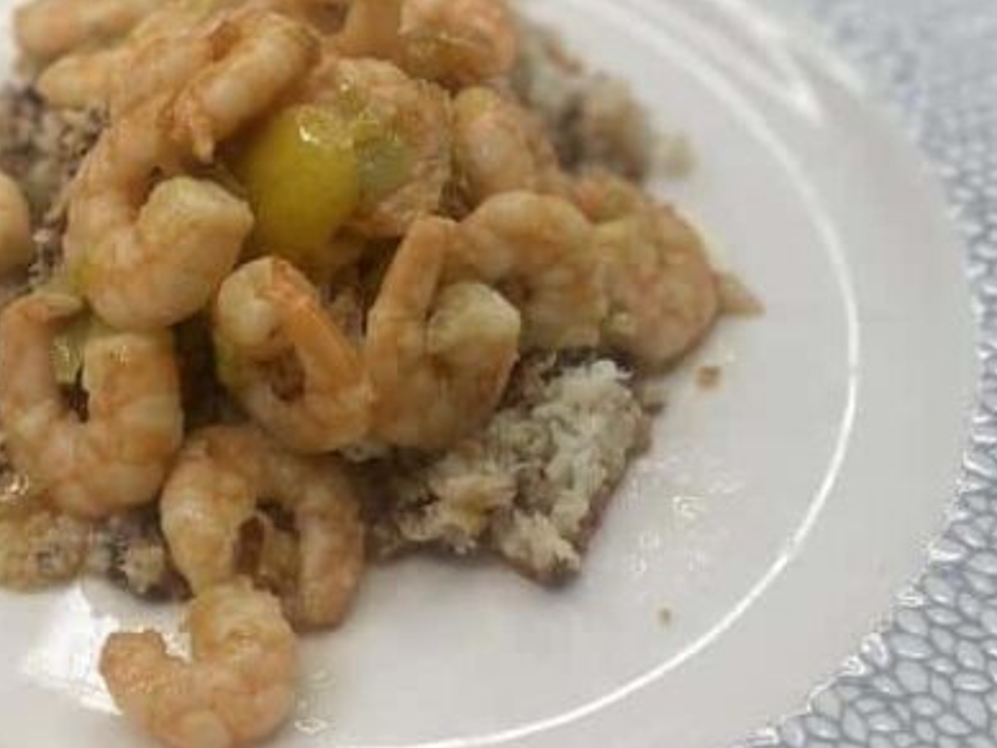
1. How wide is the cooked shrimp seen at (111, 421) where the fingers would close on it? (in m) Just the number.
0.033
